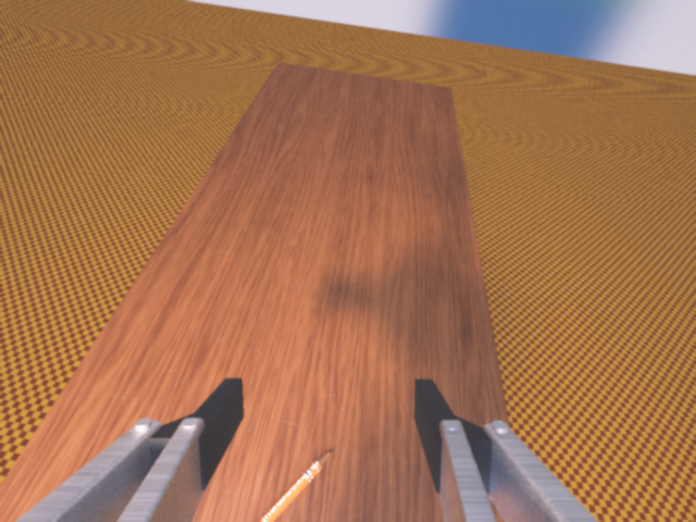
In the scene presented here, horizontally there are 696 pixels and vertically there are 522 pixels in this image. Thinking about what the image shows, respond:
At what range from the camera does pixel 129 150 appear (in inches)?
81.07

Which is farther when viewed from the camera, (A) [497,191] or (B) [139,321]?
(A) [497,191]

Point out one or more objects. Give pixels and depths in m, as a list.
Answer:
- pencil (295, 489): 0.344 m

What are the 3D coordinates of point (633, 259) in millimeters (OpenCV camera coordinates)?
(1488, -9, 1855)

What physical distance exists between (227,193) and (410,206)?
1.084ft

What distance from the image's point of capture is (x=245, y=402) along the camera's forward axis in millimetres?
401

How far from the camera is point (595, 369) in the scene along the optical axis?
141.2 centimetres

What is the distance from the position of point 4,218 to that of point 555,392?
2471mm

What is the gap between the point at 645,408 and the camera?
4.345 feet

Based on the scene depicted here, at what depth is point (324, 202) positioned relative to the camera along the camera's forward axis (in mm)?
640

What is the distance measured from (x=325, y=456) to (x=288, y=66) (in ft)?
3.292

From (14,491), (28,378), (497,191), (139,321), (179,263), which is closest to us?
(14,491)

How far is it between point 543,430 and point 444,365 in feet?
3.484

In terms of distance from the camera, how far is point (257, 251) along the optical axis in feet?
1.802

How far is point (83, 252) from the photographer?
1549 mm

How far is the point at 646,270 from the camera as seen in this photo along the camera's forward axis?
1811 millimetres

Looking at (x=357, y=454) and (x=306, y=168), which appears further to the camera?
(x=306, y=168)

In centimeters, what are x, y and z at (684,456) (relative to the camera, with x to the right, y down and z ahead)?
(115.7, 67.1, 122.4)
